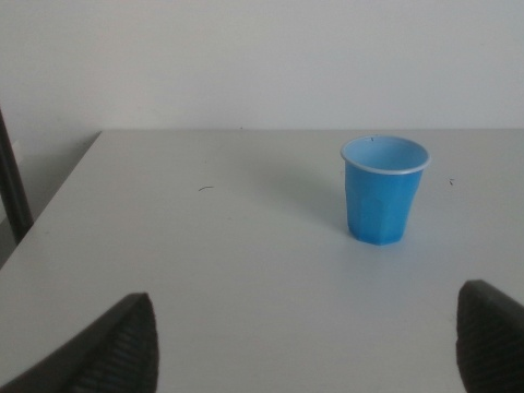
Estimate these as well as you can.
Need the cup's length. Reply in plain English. My estimate is 9.3 centimetres.
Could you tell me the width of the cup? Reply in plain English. roughly 5.7 centimetres
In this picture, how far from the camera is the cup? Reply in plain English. Roughly 37.9 centimetres from the viewpoint.
